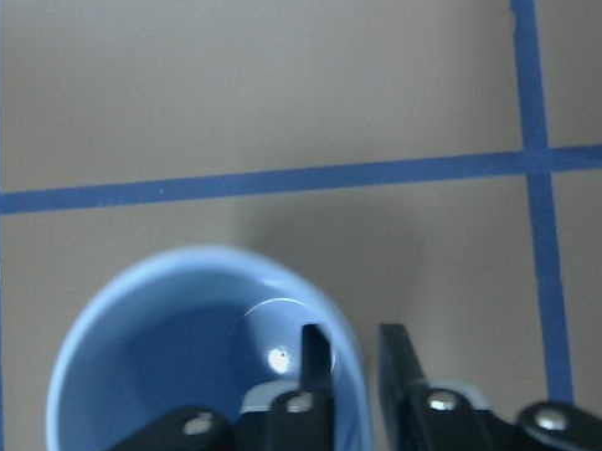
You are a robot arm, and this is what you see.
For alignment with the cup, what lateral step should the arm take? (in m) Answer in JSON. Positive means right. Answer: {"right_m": -0.055}
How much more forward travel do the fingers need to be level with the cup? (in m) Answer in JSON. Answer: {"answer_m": 0.049}
